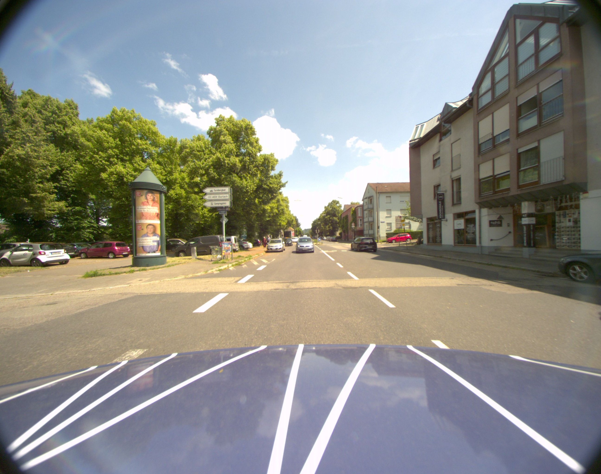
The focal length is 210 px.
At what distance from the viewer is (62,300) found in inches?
265

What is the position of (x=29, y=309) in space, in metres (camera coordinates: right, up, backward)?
(-7.43, -1.91, -5.76)

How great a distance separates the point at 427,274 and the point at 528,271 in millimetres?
4665

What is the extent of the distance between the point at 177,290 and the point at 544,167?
17.0 m

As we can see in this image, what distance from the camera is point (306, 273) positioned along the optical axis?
10.4m

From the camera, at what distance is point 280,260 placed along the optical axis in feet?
50.6

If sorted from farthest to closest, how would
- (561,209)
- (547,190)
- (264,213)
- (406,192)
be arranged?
(406,192) > (264,213) > (561,209) > (547,190)

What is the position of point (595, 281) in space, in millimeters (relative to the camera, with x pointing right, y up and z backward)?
(8549, -1237, -6145)

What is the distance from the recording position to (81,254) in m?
18.3

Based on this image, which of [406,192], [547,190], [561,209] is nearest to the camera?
[547,190]

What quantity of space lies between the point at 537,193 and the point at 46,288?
2225cm

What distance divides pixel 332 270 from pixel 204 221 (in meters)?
34.8

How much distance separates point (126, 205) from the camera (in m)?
24.2

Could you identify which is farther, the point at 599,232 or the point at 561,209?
the point at 561,209

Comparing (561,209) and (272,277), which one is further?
(561,209)

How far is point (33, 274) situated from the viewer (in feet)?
37.4

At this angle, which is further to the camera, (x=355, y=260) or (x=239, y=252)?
(x=239, y=252)

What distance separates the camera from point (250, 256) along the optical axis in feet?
55.6

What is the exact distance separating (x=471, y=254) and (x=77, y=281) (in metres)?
23.0

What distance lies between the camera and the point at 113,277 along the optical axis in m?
9.40

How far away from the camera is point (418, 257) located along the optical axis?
56.4ft

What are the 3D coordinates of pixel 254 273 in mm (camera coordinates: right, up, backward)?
(-2290, -1649, -10234)

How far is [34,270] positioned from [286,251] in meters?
18.5
